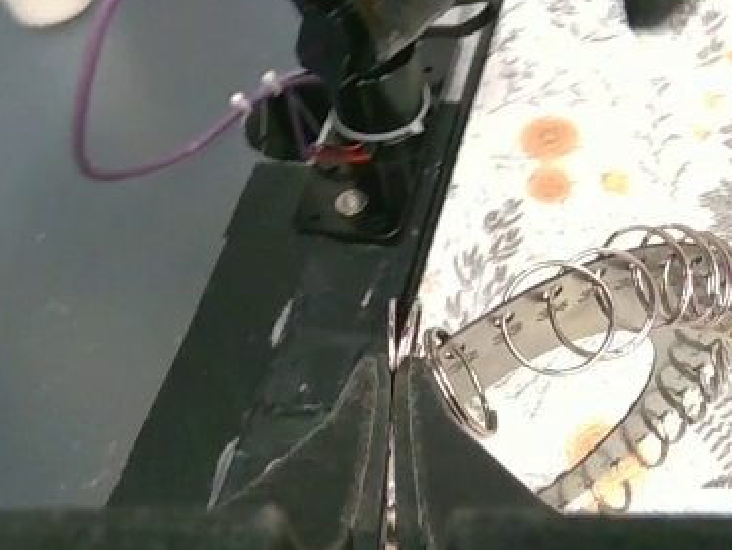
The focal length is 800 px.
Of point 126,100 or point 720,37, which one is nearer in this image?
point 720,37

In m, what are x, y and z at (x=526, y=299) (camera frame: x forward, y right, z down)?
(0.152, 0.031, 0.005)

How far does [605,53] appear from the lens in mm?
544

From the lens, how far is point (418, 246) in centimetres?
47.6

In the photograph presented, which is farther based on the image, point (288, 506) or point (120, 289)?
point (120, 289)

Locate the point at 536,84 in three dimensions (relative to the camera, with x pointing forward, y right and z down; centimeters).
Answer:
(53.8, 11.6, -13.0)

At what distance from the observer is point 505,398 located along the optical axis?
406 mm

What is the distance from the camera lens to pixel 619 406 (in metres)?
0.392

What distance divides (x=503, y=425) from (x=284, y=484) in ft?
1.066

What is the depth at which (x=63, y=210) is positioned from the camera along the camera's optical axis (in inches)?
21.60

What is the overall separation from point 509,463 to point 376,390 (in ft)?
0.928

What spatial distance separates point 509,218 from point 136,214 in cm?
24.5

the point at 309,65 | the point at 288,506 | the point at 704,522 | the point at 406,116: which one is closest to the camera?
the point at 704,522

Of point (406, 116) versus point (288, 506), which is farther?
point (406, 116)

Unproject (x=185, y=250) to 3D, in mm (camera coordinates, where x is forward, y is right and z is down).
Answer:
(507, -113, -15)

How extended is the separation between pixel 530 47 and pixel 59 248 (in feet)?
1.147

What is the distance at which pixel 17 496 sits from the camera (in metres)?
0.426

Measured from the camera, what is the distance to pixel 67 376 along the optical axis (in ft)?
1.528

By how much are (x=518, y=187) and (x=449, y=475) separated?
0.414 meters

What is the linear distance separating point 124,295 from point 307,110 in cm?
18.0

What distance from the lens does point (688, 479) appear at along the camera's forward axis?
1.196ft

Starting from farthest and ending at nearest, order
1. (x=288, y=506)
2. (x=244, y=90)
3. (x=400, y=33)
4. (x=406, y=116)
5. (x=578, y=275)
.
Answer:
(x=244, y=90) → (x=406, y=116) → (x=400, y=33) → (x=578, y=275) → (x=288, y=506)

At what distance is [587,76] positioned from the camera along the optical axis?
0.535 m
